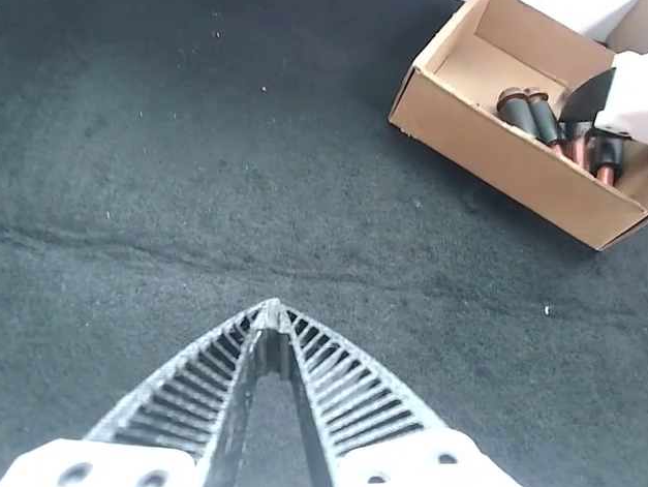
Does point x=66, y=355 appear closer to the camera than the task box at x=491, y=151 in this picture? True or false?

true

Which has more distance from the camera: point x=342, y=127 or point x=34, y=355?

point x=342, y=127

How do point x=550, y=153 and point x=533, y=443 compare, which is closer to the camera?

point x=533, y=443

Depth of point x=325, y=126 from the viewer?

about 0.281 m

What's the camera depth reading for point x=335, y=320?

about 0.214 m

